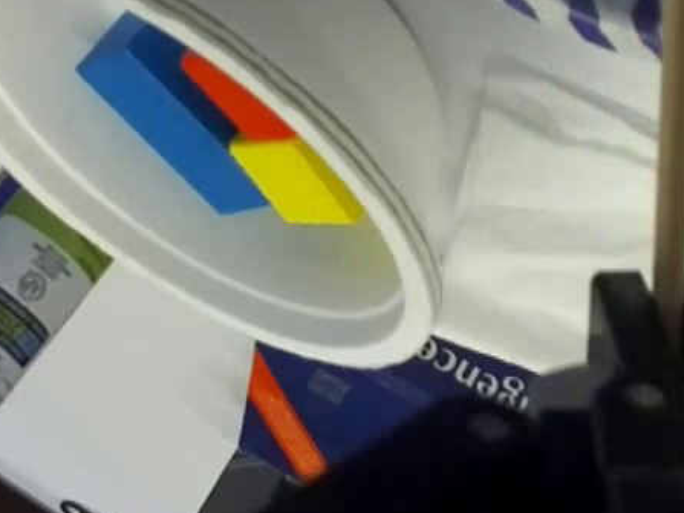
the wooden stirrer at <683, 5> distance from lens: 15 cm
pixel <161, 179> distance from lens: 35 cm
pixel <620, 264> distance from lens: 30 cm
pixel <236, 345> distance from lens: 57 cm
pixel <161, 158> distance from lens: 35 cm
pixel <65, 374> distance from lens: 84 cm
